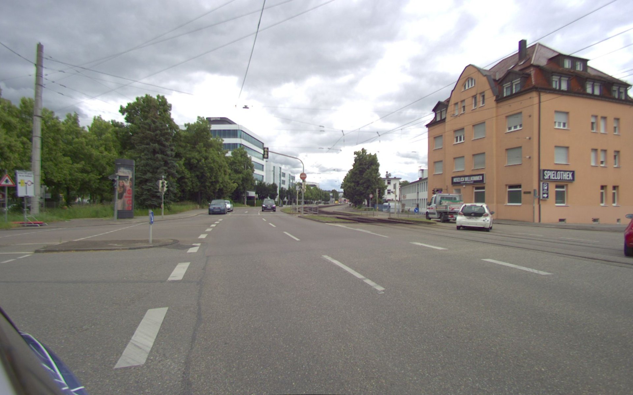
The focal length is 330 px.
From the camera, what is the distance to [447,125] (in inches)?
1557

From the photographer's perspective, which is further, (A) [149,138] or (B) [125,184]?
(A) [149,138]

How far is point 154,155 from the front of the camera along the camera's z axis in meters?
33.1

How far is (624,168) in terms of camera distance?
107 ft

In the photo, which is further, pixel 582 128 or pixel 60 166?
pixel 60 166

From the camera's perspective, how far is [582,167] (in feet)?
102

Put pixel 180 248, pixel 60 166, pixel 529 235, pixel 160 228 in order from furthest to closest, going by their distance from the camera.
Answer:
pixel 60 166, pixel 160 228, pixel 529 235, pixel 180 248

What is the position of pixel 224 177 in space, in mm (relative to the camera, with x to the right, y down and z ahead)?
(-17375, -3565, 65225)

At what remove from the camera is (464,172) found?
1450 inches

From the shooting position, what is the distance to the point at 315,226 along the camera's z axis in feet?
51.5

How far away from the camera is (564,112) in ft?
101

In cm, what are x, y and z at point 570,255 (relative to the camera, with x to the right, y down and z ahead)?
(595, 132, 755)

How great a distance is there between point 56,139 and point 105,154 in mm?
8281

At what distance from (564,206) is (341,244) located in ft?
101

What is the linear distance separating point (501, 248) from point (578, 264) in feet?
6.57

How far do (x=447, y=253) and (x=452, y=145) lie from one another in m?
34.7

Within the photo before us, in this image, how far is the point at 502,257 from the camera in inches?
281

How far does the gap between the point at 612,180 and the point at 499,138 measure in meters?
11.5

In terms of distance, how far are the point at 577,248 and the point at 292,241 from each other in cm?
784

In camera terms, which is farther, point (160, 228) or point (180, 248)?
point (160, 228)

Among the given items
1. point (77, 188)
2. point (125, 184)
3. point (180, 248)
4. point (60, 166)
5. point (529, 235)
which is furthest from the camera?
point (77, 188)

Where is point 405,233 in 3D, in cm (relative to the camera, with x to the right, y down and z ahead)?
(357, 135, 1247)

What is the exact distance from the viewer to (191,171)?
4774 centimetres
